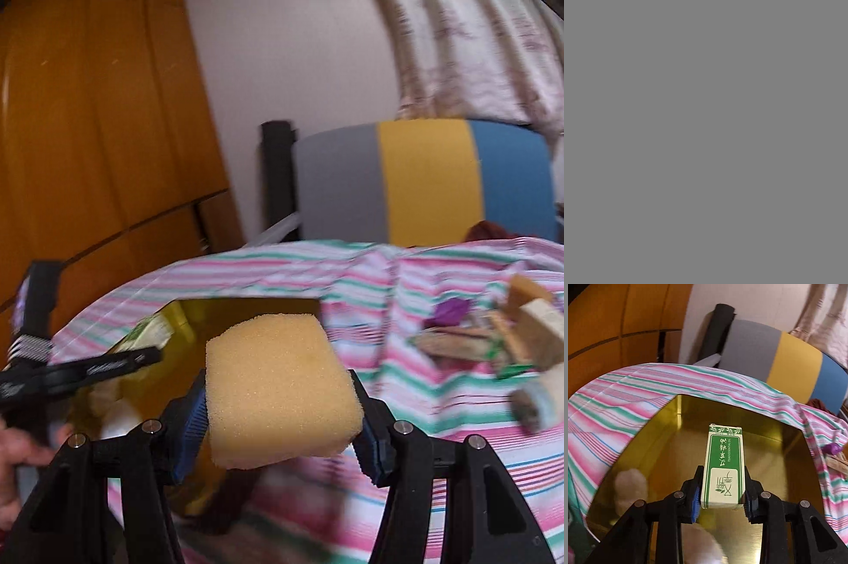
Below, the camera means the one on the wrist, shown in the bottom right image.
Operator: What does the slim green-and-white carton at (723, 469) measure across? [centimetres]
Robot: Best guess: 2.9 centimeters.
Operator: What distance is the slim green-and-white carton at (723, 469) from the camera at? [centimetres]
Robot: The slim green-and-white carton at (723, 469) sits about 9.3 centimeters away.
Operator: please estimate depth for the striped cloth at (620, 404)
[centimetres]
Robot: I'd estimate 26.0 centimeters.
